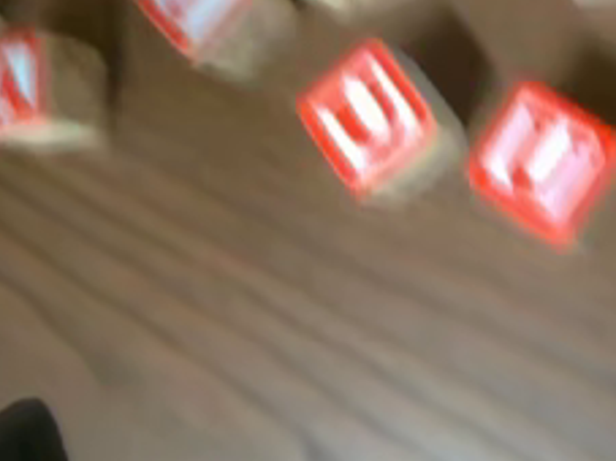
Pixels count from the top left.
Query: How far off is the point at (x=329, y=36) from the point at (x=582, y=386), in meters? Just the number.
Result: 0.129
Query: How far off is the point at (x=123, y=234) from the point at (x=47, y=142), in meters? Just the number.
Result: 0.041
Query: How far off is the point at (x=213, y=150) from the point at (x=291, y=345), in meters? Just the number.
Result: 0.067
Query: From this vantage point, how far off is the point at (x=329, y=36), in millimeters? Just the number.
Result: 273
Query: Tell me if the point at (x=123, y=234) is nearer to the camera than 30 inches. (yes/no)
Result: Yes.
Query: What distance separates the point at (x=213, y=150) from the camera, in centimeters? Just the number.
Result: 29.0
